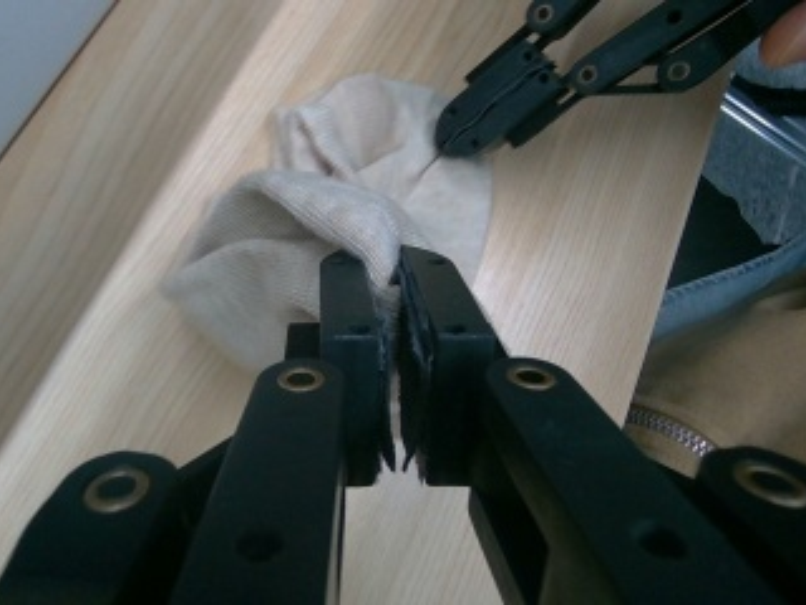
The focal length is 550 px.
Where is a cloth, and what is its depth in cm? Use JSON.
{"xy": [358, 192], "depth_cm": 13.0}
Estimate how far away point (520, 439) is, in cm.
6.5
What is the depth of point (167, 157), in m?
0.174
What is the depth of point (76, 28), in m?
0.164
